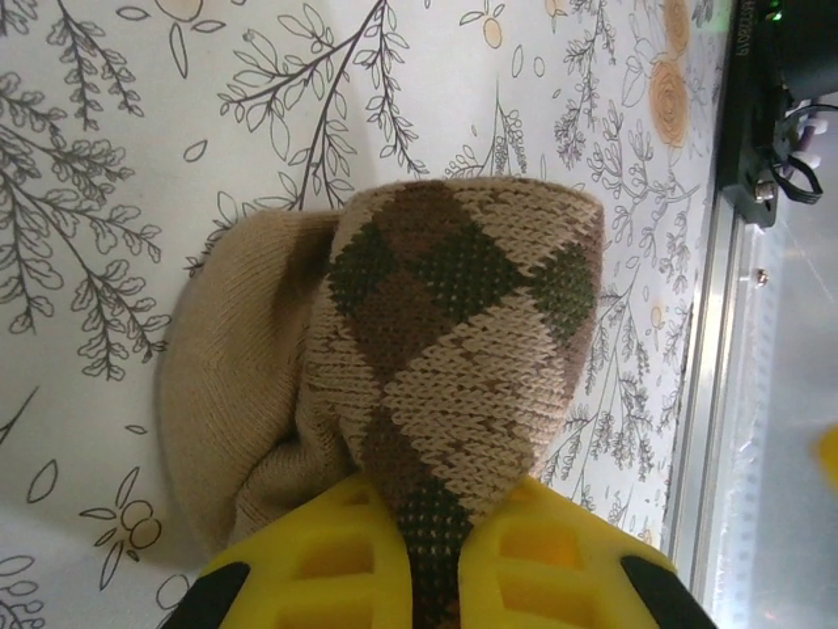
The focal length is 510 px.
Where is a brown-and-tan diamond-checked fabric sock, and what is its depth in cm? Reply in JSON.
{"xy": [443, 341], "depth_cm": 7.1}
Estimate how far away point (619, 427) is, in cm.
20.0
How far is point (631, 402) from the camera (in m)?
0.206
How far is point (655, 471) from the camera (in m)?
0.220
